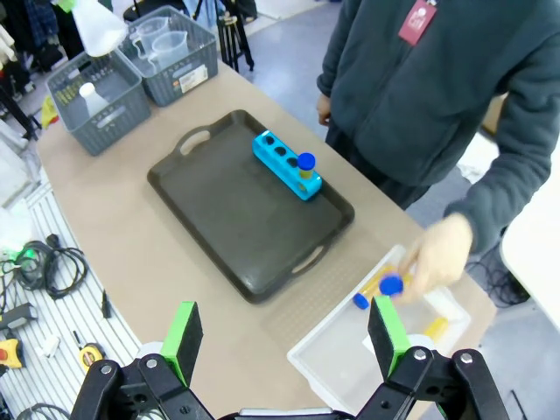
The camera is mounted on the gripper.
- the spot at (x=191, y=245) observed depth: 63.6 centimetres.
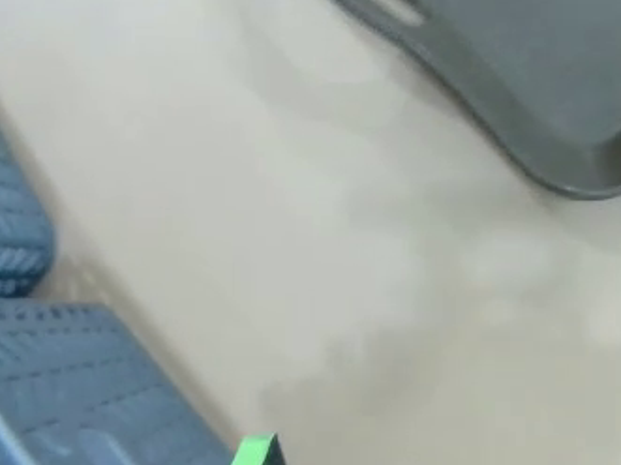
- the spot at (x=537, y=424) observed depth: 25.8 centimetres.
